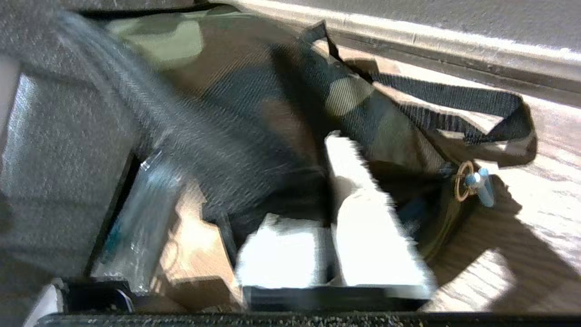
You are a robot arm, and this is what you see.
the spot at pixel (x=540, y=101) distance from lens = 27.7 cm.
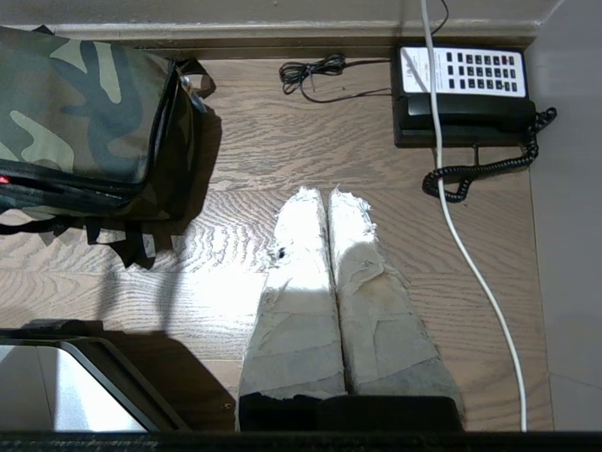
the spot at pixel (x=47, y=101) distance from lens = 48.3 cm.
